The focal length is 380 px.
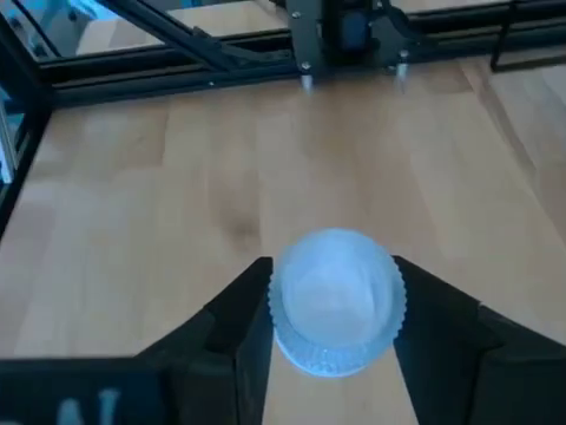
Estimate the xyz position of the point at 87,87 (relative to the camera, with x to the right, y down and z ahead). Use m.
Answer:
(-0.224, -0.143, 0.437)

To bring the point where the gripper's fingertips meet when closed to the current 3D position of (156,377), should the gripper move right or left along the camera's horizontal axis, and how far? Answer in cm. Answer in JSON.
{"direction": "left", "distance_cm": 2.5}

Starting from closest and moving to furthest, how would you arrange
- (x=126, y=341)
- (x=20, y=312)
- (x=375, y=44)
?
(x=126, y=341)
(x=20, y=312)
(x=375, y=44)

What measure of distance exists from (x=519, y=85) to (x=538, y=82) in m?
0.02

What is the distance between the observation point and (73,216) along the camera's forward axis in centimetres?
35.4

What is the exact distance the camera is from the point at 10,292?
31.6 centimetres

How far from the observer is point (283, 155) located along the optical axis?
369mm

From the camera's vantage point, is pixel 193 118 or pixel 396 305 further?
pixel 193 118

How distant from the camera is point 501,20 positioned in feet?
1.45

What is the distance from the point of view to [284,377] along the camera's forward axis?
25.3 centimetres

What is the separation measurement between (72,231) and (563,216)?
0.42m

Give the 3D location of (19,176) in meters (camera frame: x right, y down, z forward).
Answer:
(-0.270, -0.037, 0.392)

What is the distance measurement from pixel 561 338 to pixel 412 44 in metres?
0.32

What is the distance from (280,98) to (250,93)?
0.04 meters

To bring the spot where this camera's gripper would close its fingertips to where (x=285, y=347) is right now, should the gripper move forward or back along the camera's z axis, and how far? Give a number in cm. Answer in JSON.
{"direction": "back", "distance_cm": 3.0}

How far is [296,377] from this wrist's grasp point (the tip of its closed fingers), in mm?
171

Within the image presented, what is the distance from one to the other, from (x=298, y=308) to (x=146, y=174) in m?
0.33

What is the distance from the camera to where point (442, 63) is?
1.389 ft

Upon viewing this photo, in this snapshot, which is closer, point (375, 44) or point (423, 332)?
point (423, 332)

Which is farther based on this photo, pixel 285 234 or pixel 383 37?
pixel 383 37

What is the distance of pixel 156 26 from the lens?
1.233 feet

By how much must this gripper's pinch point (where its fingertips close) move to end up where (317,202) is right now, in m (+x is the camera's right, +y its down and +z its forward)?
(0.017, -0.026, 0.224)

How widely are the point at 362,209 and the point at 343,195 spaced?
0.073ft

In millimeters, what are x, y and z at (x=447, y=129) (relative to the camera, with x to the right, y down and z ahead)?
(162, -82, 365)

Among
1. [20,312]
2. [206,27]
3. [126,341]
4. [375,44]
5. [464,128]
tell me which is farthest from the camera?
[206,27]

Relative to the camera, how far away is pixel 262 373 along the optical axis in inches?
3.10

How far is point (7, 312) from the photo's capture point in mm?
306
